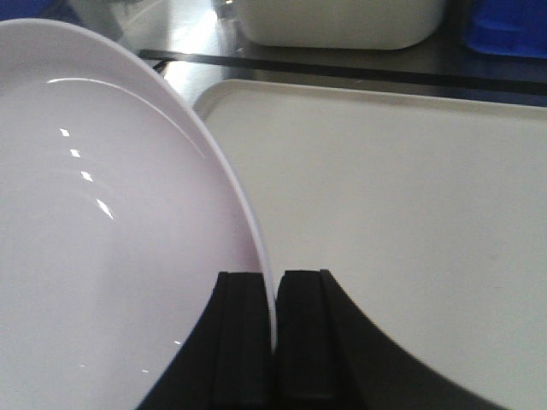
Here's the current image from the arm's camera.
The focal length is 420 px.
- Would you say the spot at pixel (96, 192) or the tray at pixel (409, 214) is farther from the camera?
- the tray at pixel (409, 214)
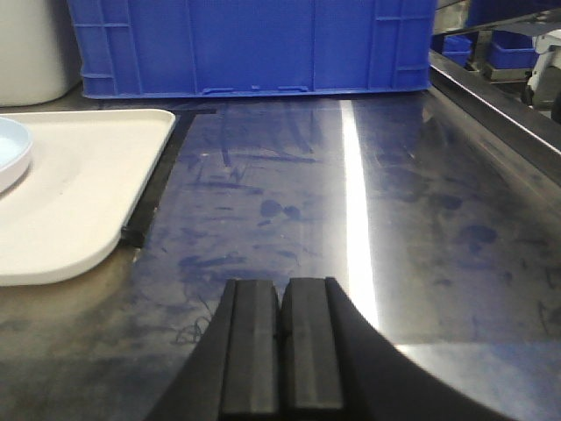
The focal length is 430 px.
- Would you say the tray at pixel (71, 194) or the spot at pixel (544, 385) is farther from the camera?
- the tray at pixel (71, 194)
